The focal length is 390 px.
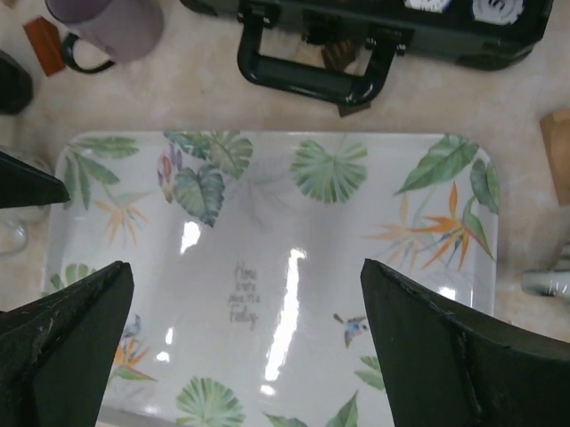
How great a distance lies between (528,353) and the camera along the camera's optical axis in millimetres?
68

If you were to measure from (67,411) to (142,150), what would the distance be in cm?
35.8

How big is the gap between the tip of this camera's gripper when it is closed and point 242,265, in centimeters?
23.1

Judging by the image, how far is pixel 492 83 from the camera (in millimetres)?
355

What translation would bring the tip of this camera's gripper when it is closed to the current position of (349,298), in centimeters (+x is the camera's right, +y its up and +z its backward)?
(7.3, -5.6, -20.6)

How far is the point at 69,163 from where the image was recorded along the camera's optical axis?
1.400 feet

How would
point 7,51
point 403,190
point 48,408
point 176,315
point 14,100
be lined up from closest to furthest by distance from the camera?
point 48,408, point 403,190, point 176,315, point 14,100, point 7,51

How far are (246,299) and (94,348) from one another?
0.875ft

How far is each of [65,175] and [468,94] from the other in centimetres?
42.8

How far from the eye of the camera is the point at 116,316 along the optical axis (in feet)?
0.417

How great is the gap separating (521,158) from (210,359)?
1.105 feet

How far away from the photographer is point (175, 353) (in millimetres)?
380

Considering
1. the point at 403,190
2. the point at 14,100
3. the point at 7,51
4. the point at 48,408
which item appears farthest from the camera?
the point at 7,51

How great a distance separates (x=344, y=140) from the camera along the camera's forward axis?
0.362 metres

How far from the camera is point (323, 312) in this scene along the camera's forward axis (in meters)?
0.357

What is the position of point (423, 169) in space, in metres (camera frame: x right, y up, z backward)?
(0.124, 0.039, -0.355)

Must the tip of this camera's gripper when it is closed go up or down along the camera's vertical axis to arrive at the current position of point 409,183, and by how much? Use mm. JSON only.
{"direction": "up", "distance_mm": 48}

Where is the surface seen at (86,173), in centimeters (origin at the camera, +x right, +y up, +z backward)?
(-22.8, 4.5, -42.6)

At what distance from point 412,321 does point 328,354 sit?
266 millimetres

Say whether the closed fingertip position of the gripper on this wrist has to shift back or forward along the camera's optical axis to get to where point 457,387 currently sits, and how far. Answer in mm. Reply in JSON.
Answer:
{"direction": "back", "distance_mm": 64}

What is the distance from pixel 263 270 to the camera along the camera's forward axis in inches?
14.61

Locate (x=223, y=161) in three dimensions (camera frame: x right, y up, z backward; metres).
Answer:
(-0.063, 0.053, -0.392)

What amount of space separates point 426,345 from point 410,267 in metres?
0.261

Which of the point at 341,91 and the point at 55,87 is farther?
the point at 55,87

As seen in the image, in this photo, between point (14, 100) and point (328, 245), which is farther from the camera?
point (14, 100)

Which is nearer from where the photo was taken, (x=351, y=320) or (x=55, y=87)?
(x=351, y=320)

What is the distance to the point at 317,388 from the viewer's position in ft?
1.154
